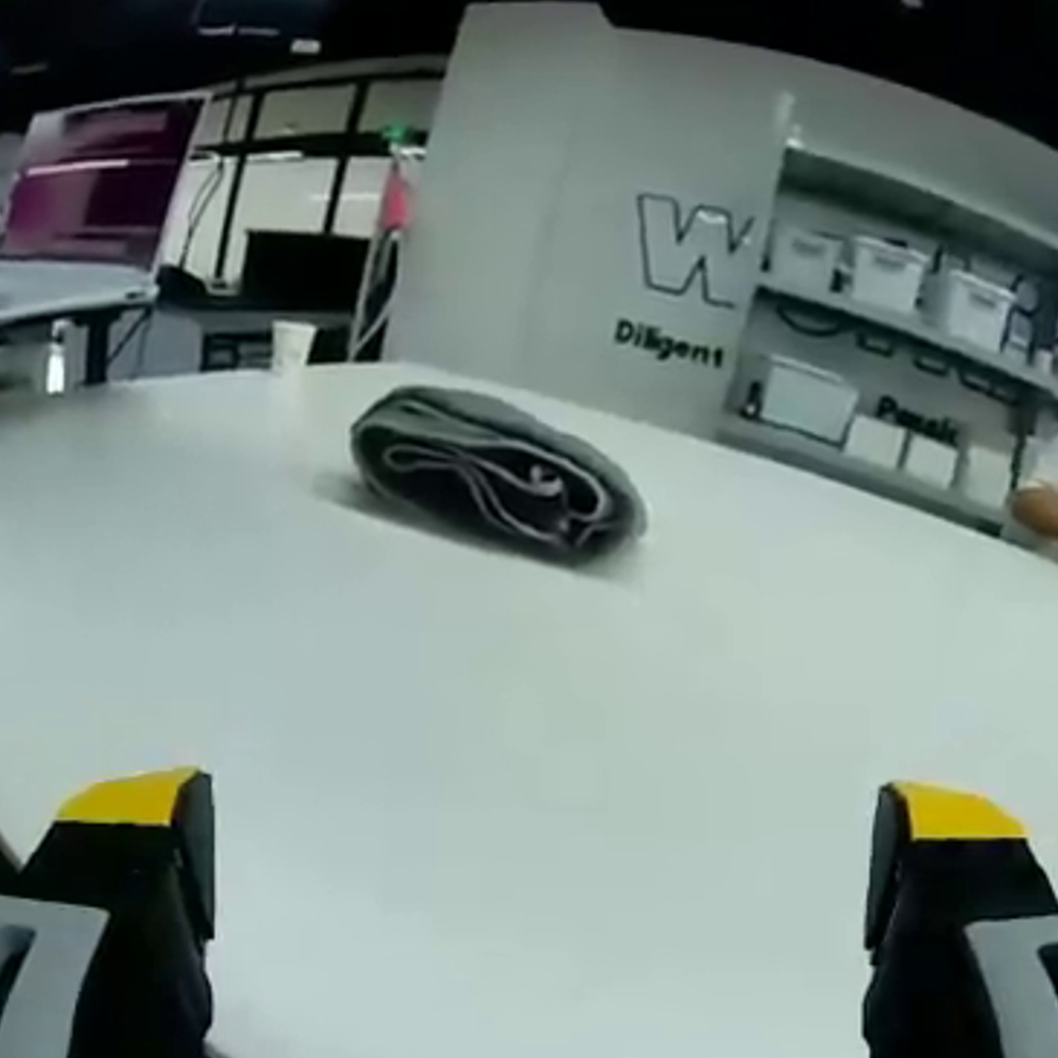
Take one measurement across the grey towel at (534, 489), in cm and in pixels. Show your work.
True size: about 21.8 cm
Endpoints: (367, 415), (637, 535)
Size in the image = sqrt((637 - 367)^2 + (535 - 415)^2) = 295 px
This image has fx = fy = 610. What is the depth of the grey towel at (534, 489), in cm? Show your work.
Depth = focal length * true size / size in the image = 610 * 21.8 / 295 = 45.1 cm
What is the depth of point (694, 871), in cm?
18.4
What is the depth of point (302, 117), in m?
3.566
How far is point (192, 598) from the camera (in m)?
0.281
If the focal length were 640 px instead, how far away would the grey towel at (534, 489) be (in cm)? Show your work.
Depth = focal length * true size / size in the image = 640 * 21.8 / 295 = 47.3 cm
